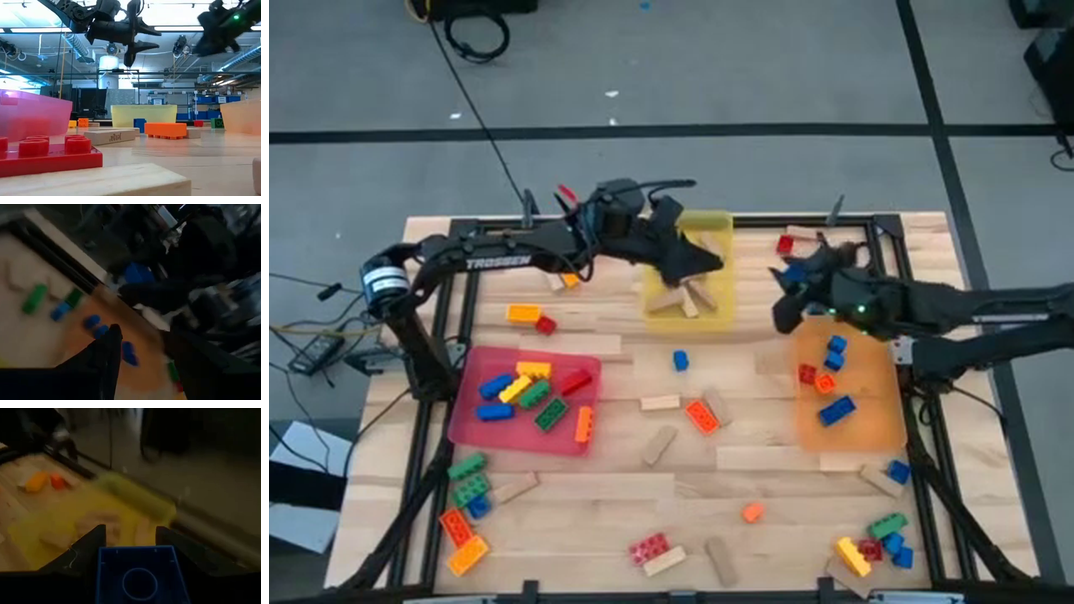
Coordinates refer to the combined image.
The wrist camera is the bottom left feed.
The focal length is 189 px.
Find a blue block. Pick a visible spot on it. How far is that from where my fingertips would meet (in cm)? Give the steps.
Where the fingertips would meet: at (133, 531), depth ≈ 10.9 cm
Blue block: at (137, 578), depth ≈ 7.6 cm
Forward = object depth - fingertip depth = 7.6 - 10.9 = -3.3 cm
Right of the fingertips ≈ -0.1 cm
Down from the fingertips ≈ 1.3 cm
Straight-line distance = √(forward² + right² + down²) = √((-3.3)² + (-0.1)² + 1.3²) = 3.5 cm
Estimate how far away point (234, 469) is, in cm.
225.2
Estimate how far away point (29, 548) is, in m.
0.364
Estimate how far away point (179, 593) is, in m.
0.069
